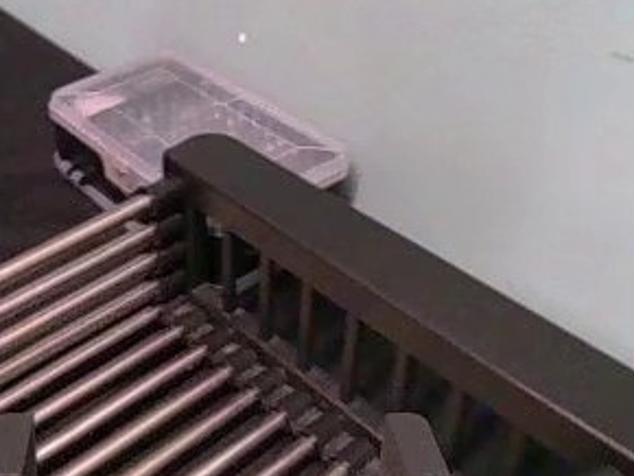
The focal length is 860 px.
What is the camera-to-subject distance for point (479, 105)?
0.374m

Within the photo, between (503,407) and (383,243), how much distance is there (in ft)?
0.236

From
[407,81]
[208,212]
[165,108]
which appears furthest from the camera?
[165,108]

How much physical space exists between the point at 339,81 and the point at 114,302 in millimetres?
157

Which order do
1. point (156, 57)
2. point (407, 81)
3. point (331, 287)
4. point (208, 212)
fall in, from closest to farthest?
point (331, 287)
point (208, 212)
point (407, 81)
point (156, 57)

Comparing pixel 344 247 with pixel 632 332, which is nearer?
pixel 344 247

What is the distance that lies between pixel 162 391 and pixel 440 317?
0.428 feet

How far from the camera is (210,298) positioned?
387 millimetres

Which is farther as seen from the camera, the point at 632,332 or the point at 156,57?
the point at 156,57

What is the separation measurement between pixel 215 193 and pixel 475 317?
114mm

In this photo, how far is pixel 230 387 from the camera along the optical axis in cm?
36.2

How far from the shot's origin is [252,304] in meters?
0.381

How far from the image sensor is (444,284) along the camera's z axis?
0.302 m

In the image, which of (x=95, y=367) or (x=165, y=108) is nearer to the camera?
(x=95, y=367)

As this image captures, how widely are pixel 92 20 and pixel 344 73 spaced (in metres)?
0.247

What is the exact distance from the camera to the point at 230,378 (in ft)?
1.187

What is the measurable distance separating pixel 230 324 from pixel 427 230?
0.111 meters

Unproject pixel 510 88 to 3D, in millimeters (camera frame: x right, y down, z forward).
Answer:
(76, -61, 358)

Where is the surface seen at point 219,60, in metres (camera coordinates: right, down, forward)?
(-0.057, -0.104, 0.495)

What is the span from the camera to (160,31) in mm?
527

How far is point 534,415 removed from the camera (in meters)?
0.270

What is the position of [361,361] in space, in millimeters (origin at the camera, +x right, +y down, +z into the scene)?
(16, 46, 335)

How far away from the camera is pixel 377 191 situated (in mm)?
443
